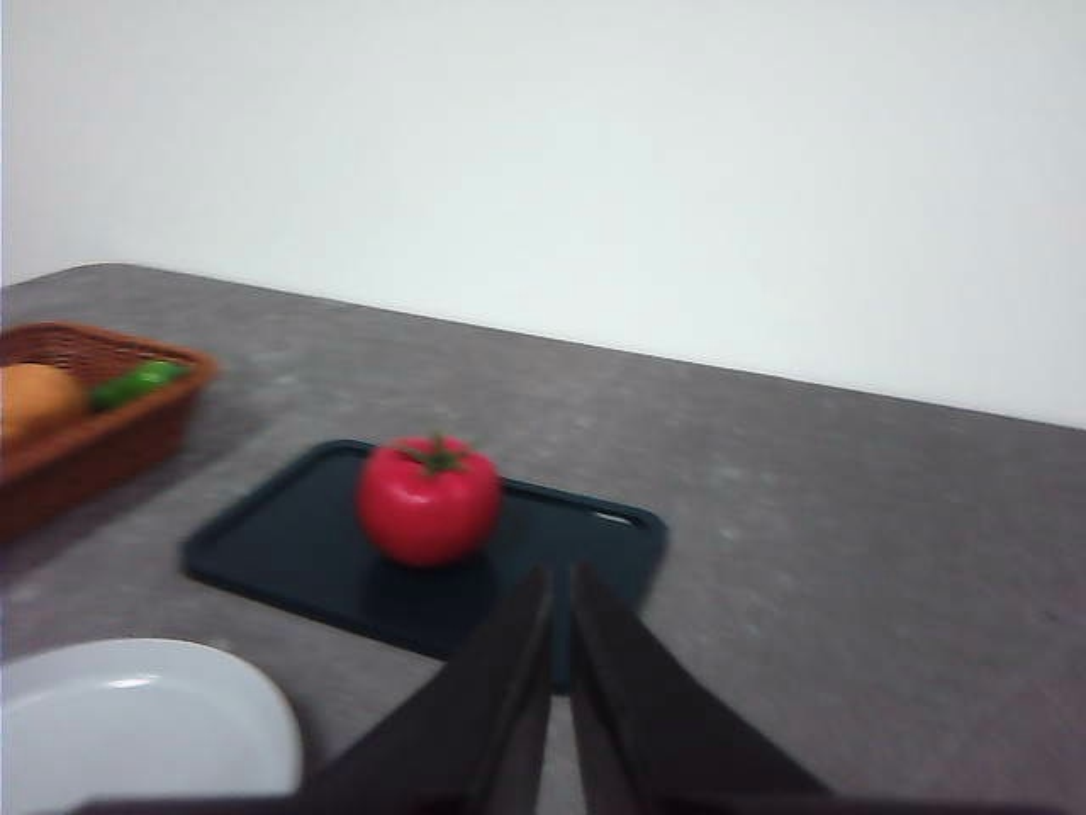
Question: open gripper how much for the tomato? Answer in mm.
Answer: 81

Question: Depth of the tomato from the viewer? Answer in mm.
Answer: 421

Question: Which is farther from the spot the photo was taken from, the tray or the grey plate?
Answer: tray

